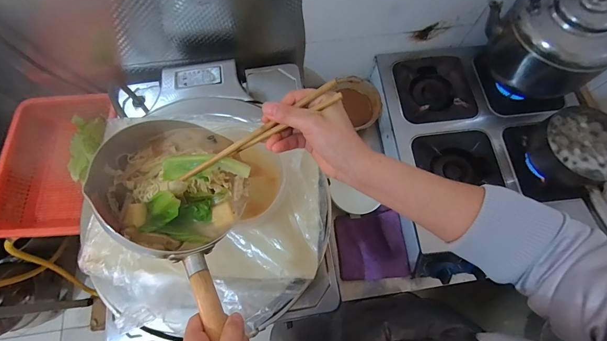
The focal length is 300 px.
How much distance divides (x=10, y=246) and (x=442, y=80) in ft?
4.07

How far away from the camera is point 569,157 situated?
610mm

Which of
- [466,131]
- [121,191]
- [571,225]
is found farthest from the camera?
[466,131]

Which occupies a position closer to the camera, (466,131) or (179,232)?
(179,232)

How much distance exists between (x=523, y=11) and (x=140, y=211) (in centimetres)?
77.8

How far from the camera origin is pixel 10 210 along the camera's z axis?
2.208 feet

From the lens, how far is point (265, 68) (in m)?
0.78

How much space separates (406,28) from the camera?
0.76 meters

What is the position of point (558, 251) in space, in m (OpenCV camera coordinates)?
(0.240, 0.076, 0.293)

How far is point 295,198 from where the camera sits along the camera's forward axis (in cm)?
49.7

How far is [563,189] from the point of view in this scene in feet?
2.10

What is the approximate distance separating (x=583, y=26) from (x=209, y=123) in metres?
0.72

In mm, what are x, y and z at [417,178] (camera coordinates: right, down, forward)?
(115, 8, 312)

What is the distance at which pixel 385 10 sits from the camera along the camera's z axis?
29.49 inches

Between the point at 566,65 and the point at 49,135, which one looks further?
the point at 49,135

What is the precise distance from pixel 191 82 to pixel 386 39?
1.655 ft

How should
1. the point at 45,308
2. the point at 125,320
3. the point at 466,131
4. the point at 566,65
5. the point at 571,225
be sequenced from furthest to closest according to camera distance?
the point at 45,308
the point at 466,131
the point at 566,65
the point at 125,320
the point at 571,225

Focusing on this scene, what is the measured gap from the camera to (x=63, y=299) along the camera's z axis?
1.09 m

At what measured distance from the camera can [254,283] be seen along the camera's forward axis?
0.48 m

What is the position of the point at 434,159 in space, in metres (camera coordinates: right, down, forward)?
(0.316, -0.026, 0.742)

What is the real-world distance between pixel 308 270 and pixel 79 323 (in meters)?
1.30

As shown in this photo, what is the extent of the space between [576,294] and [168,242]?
402 millimetres
